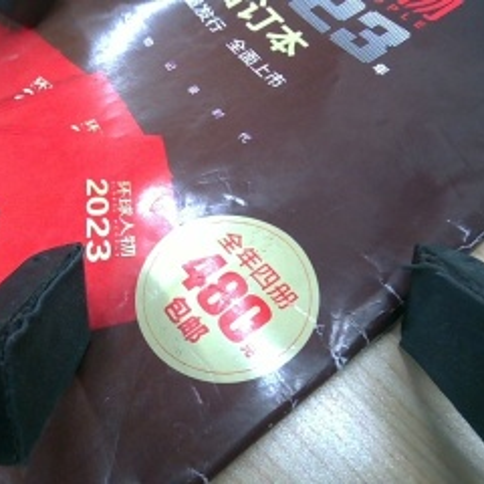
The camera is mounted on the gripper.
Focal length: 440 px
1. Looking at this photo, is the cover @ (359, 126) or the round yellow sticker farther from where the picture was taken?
cover
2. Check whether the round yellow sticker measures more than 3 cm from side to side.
yes
